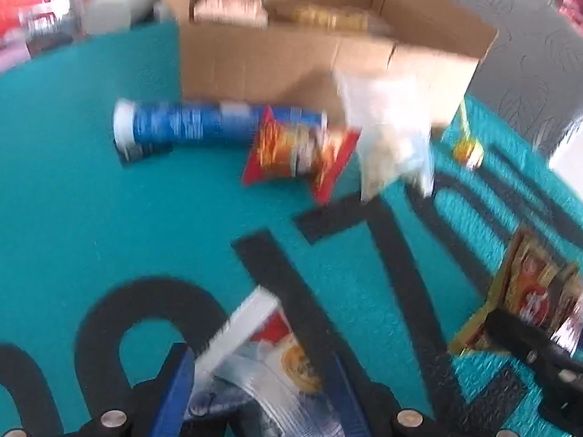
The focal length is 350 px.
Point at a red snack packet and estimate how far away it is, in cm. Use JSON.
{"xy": [285, 150], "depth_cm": 19.3}
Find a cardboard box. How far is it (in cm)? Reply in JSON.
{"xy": [282, 63], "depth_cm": 20.1}
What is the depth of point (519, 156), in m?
0.284
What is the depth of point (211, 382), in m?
0.137
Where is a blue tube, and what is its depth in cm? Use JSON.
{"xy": [145, 129], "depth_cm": 21.2}
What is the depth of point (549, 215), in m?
0.238
